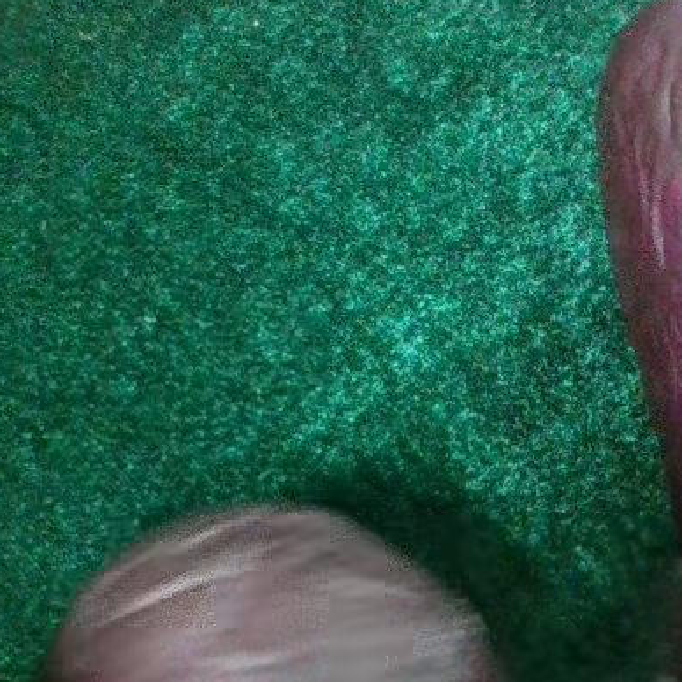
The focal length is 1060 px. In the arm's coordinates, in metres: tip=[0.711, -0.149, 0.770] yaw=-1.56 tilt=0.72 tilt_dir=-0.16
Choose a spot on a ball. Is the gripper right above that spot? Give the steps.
Ball: pixel (273, 630)
Going straight down, the gripper lands at: (312, 640)
Offset right in the picture: about -0.005 m
Offset up in the picture: about 0.001 m
Picture right, in the arm's axes = (cos(yaw), sin(yaw)) = (cos(-1.56), sin(-1.56)) = (0.011, -1.000)
Picture up, in the arm's axes = (-sin(yaw), cos(yaw)) = (1.000, 0.011)
Move = offset right * picture right + offset up * picture up = -0.005 * (0.011, -1.000) + 0.001 * (1.000, 0.011) = (0.001, 0.005) m
Goal = tip + move = (0.711, -0.149) + (0.001, 0.005) = (0.712, -0.144) m
Distance to move = sqrt(0.001^2 + 0.005^2) = 0.005 m
Lined up (within 0.02 m)? 0.005 < 0.02, so yes
